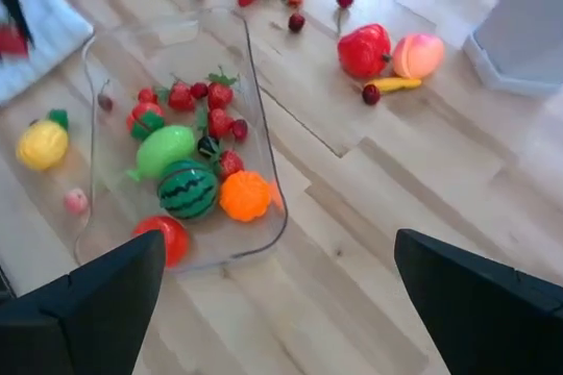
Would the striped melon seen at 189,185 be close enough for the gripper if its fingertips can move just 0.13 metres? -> No.
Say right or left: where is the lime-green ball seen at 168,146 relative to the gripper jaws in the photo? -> left
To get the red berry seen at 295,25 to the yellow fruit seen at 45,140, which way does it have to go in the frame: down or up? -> down
